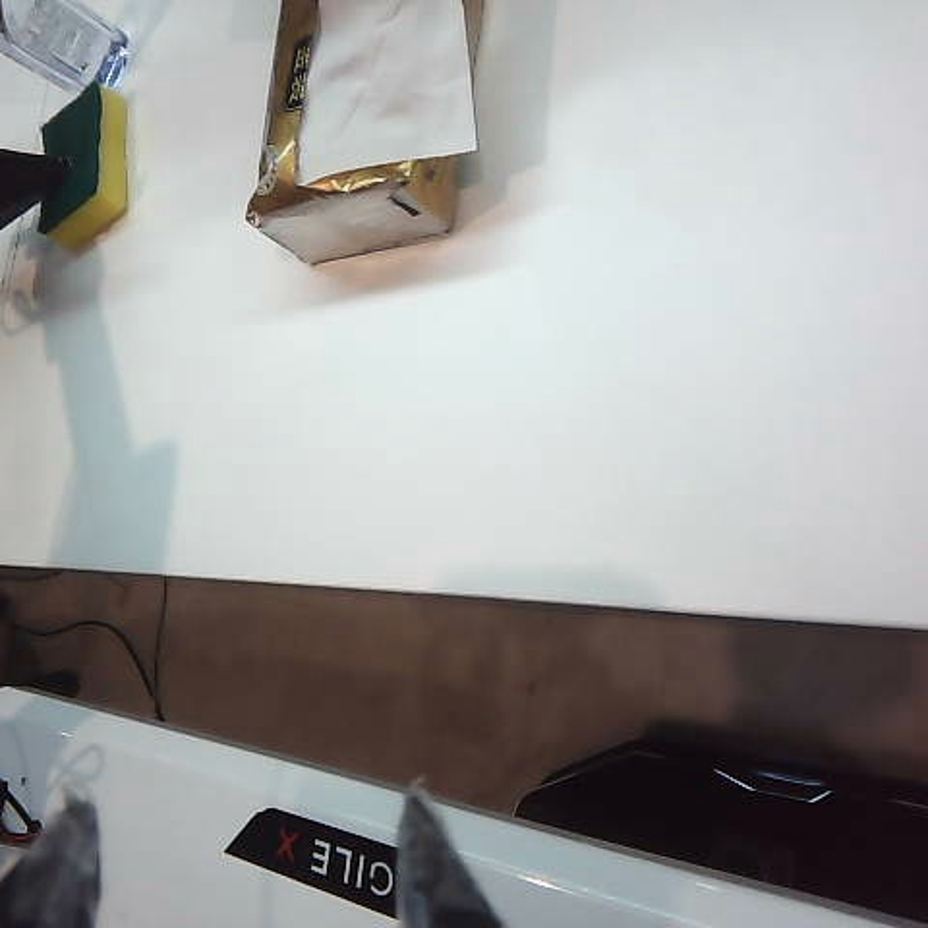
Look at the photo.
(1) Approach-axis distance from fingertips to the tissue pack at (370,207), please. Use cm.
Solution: 36.0cm
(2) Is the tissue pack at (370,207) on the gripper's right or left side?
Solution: Right
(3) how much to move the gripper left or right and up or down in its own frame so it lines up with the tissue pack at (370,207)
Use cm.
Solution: 1.8cm to the right; 3.5cm down
